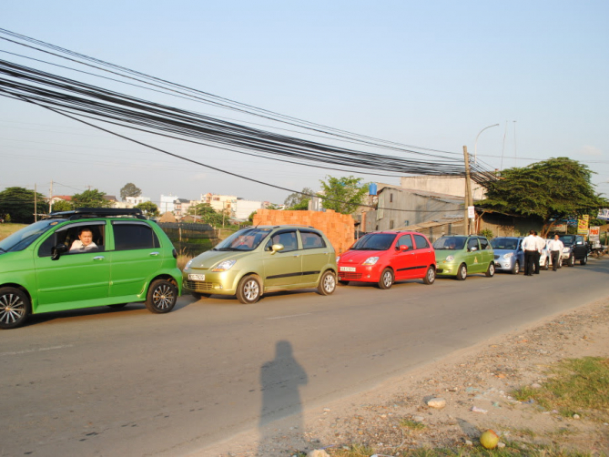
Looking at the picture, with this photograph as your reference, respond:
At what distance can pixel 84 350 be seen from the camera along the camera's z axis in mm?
6781

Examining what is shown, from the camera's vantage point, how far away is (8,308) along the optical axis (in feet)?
25.5

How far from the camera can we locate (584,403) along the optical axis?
202 inches

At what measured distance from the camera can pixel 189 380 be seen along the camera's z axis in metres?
5.71

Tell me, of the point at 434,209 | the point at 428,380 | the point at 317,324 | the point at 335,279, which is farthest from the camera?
the point at 434,209

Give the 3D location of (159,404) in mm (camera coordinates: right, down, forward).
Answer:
(-1385, 1684, 4962)

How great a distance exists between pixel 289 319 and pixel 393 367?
3.37 m

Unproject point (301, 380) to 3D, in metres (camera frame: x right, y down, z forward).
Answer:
(-0.03, 1.74, 5.96)

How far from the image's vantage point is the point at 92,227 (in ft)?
29.9

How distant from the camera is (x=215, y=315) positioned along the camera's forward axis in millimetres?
9941

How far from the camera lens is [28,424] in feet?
14.2

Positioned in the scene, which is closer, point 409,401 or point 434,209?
point 409,401

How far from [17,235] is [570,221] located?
52.7 meters

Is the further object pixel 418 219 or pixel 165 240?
pixel 418 219

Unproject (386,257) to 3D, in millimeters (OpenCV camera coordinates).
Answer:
(2434, 854, 15551)

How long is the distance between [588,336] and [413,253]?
8.00 meters

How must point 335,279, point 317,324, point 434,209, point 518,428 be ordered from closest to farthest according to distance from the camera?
1. point 518,428
2. point 317,324
3. point 335,279
4. point 434,209

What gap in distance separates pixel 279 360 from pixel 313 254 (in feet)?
20.7

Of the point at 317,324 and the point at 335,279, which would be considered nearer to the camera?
the point at 317,324

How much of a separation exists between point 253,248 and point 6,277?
5.24 meters

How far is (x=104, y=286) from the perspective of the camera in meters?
8.94

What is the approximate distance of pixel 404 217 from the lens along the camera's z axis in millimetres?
45057

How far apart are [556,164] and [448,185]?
20133 millimetres
